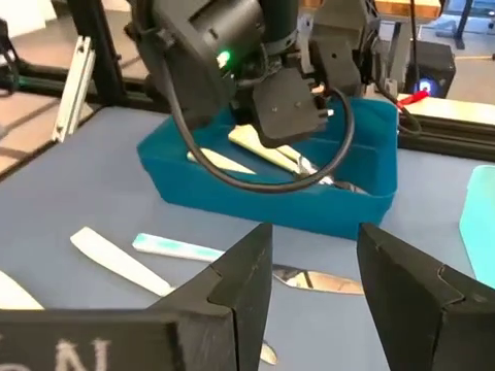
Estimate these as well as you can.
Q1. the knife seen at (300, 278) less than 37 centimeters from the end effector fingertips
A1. yes

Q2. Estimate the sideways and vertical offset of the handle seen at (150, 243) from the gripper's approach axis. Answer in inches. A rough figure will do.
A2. left by 6 inches and down by 4 inches

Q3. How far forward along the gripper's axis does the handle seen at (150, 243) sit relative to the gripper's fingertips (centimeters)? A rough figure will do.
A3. 18 centimeters

